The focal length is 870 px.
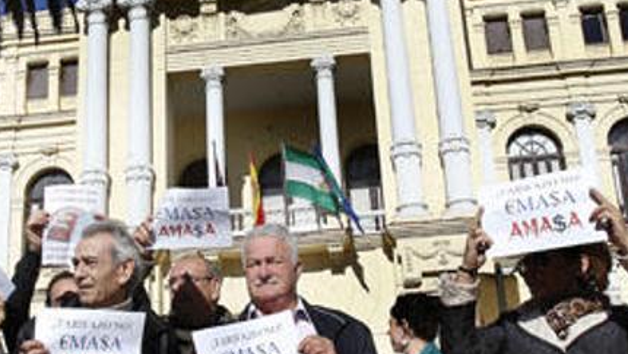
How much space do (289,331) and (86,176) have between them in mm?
16514

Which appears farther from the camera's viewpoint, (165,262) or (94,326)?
(165,262)

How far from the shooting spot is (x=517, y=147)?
2508 cm

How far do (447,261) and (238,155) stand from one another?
7941mm

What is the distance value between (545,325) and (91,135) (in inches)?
688

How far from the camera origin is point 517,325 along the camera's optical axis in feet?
11.4

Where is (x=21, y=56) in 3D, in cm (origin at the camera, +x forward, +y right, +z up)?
(2690, -928, 382)

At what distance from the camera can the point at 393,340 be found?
5.81 meters

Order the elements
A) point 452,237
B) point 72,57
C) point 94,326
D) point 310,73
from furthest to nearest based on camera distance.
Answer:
1. point 72,57
2. point 310,73
3. point 452,237
4. point 94,326

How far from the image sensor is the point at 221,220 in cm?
604

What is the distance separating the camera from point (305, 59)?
68.4ft

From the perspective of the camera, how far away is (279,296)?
3.55 metres

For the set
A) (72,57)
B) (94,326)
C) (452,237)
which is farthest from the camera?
(72,57)

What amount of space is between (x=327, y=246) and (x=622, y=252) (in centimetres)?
1545

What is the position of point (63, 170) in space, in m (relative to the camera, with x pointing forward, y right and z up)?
(25.78, -7.57, 0.20)

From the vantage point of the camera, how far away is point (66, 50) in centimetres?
2681

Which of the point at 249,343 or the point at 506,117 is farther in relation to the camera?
the point at 506,117

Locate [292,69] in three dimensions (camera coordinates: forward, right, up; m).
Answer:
(21.51, -0.54, 2.67)

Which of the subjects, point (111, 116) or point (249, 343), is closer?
point (249, 343)

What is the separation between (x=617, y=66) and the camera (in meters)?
25.0

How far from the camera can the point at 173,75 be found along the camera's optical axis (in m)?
21.2

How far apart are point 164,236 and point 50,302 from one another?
1.38 m

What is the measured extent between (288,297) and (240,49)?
58.7 ft
